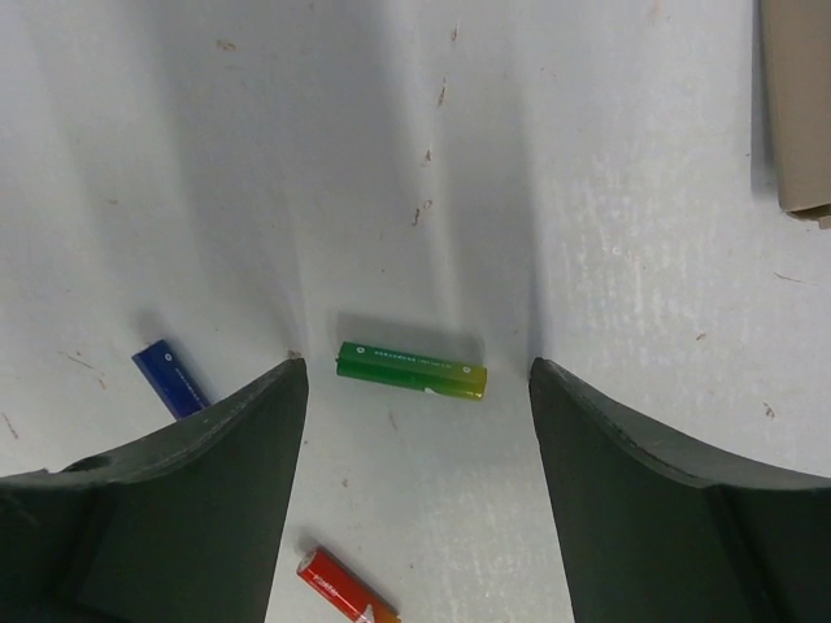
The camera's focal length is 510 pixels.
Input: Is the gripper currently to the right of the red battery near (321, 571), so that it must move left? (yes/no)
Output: yes
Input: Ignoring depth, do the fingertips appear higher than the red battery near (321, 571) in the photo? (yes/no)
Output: yes
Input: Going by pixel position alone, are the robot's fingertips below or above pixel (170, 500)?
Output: above
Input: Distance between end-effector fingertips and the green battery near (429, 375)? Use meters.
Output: 0.005 m
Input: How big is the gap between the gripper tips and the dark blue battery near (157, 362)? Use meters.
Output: 0.077 m
